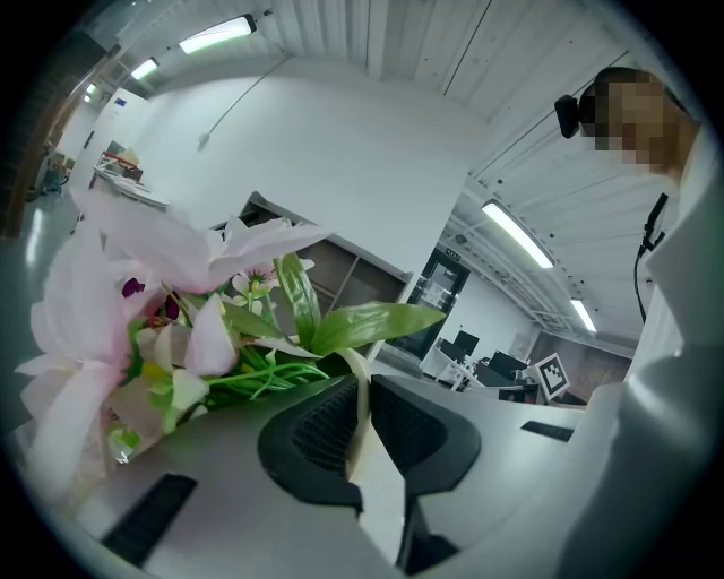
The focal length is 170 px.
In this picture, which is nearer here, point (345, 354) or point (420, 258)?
point (345, 354)

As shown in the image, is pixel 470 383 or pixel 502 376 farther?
pixel 470 383

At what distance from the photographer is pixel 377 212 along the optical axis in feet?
2.940

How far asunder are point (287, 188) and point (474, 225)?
2.607 meters

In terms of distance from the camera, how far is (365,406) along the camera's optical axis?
0.328ft

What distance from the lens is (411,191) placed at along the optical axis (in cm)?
89.8

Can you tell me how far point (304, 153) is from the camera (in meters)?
0.863

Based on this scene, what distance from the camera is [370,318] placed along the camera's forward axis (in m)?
0.114

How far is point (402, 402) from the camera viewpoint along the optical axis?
0.254 ft

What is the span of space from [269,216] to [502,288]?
452.3 centimetres

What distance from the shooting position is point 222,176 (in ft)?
2.757

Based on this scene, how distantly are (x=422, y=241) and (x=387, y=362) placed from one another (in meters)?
3.036

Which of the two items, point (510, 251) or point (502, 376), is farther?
point (510, 251)

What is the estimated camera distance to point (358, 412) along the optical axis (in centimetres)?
9.9

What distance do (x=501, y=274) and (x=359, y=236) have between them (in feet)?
12.768

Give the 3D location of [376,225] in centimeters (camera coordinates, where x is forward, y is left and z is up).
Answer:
(89.9, -7.4, 35.5)

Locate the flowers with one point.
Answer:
[147,305]

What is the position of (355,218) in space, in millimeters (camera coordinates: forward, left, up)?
(893, 37, 392)
